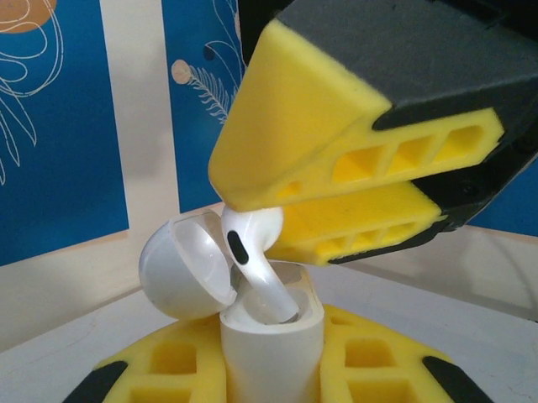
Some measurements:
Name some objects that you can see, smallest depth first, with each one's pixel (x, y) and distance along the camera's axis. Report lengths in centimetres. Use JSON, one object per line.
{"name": "blue floral picture", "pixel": [61, 175], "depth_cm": 54.9}
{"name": "blue floral picture", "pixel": [206, 64], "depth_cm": 75.3}

